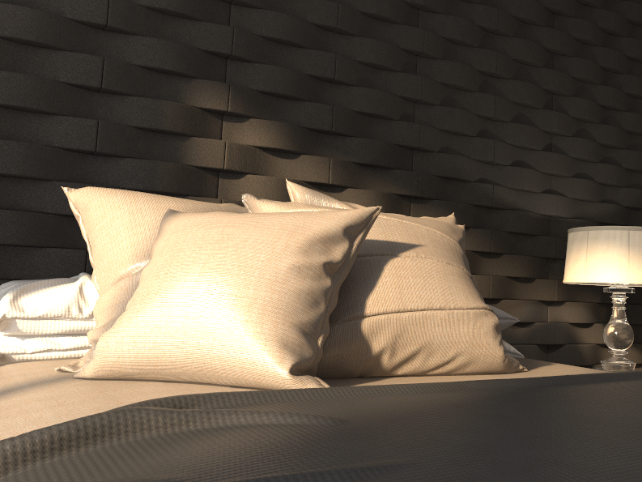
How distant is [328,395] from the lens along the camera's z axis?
112 cm

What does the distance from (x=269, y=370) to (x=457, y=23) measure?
2150 millimetres

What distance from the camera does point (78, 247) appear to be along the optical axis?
7.58ft

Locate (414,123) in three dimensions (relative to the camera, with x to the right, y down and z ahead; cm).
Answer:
(38, -48, 285)

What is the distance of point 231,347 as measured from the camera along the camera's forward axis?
1.31 m

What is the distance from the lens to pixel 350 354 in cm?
150

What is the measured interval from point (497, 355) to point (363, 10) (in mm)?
1656

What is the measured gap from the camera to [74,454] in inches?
33.4

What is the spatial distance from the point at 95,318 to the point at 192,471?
1.01 m

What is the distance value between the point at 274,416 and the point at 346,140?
1902mm

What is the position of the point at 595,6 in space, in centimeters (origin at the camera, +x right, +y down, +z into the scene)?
(138, -119, 342)

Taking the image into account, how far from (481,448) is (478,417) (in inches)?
6.9

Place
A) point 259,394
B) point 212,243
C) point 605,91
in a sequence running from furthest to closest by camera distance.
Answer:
1. point 605,91
2. point 212,243
3. point 259,394

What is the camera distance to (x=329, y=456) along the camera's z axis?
0.78m

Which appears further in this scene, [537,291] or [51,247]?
[537,291]

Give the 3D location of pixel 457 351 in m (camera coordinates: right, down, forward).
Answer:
(0.31, 0.25, 1.59)

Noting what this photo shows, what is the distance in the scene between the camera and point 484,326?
5.31ft

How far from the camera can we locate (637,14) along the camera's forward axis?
11.6ft

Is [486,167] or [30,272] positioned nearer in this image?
[30,272]

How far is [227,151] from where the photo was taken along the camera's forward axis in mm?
2487

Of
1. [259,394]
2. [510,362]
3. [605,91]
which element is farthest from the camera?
[605,91]

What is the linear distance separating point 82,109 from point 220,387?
51.1 inches

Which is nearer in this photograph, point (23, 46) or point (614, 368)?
point (23, 46)
